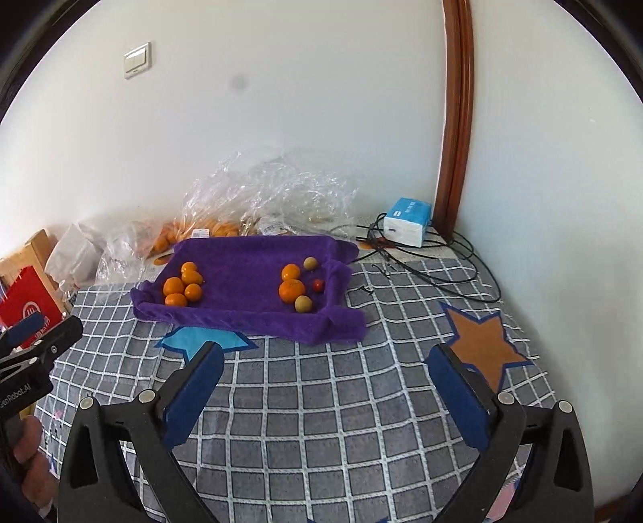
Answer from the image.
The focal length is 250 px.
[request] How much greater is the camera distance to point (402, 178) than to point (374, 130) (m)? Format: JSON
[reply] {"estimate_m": 0.079}
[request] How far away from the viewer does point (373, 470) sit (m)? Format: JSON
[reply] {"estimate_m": 0.198}
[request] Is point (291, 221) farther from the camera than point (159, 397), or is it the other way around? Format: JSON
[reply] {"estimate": "point (291, 221)"}
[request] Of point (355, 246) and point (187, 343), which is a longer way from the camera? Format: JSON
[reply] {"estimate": "point (355, 246)"}
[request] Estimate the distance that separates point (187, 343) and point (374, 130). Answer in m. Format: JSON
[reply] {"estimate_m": 0.596}
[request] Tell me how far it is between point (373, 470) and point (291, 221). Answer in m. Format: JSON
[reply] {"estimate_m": 0.478}
